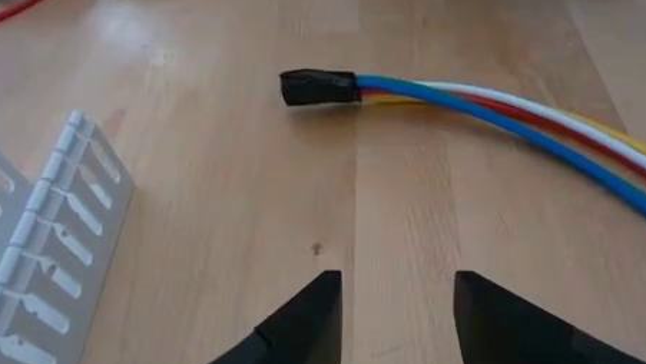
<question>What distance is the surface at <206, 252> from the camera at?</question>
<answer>It's about 0.200 m away.</answer>
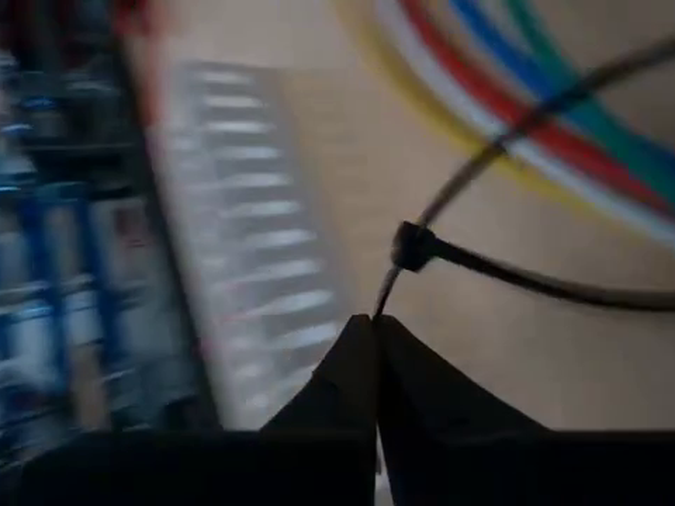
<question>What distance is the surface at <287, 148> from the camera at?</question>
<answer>It's about 0.221 m away.</answer>
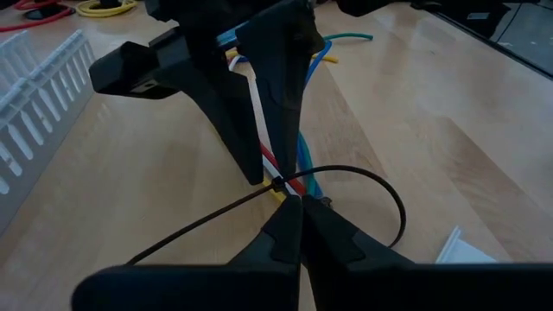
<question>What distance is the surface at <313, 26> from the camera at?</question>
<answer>It's about 0.144 m away.</answer>
